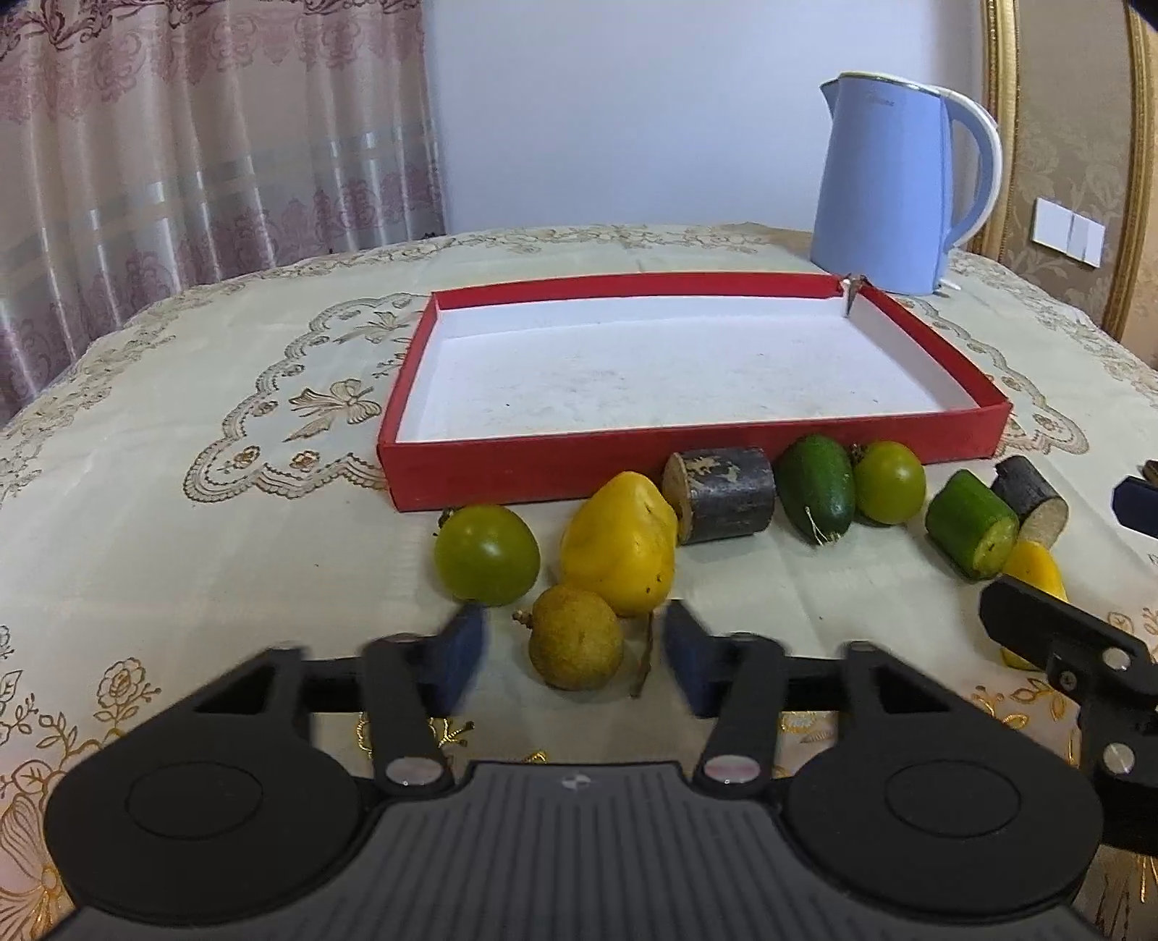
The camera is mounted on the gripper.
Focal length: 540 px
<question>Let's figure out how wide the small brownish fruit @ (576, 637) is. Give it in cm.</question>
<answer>2.6</answer>
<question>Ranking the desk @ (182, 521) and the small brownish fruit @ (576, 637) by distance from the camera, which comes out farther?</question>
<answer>desk</answer>
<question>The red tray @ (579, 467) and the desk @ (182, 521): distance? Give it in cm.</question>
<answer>20.0</answer>
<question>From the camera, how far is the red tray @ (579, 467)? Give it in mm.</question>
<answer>209</answer>
